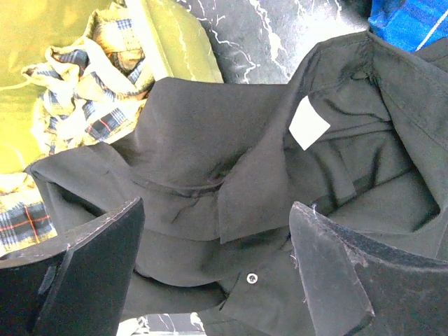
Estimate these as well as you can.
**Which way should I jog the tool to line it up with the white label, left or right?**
right

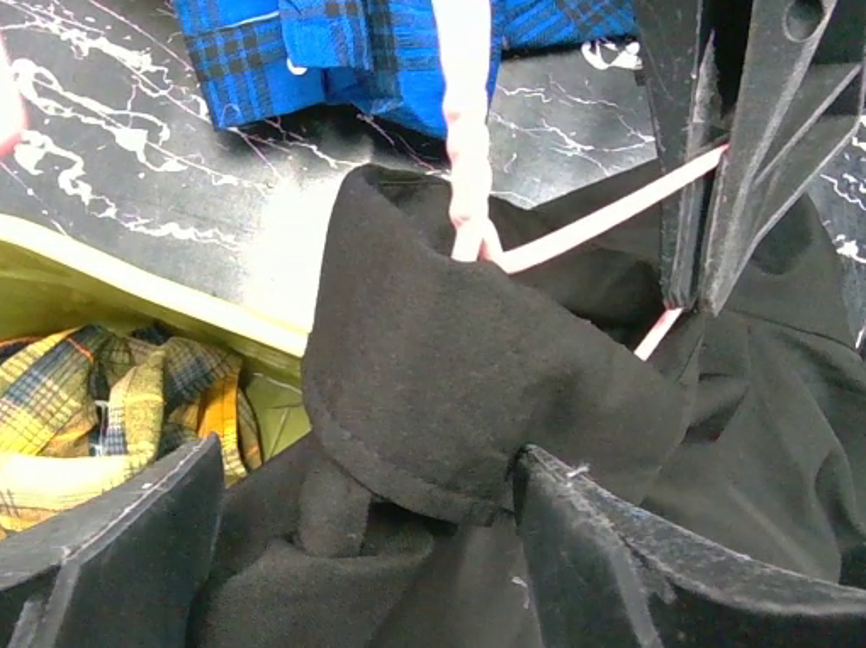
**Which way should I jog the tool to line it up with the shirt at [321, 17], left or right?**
left

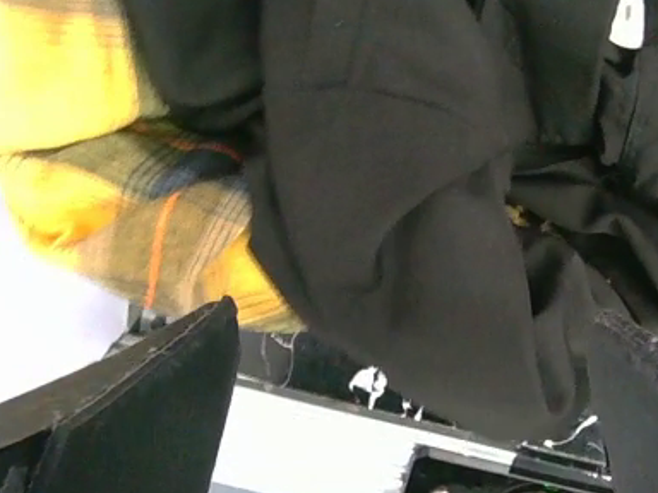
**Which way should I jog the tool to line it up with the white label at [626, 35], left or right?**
right

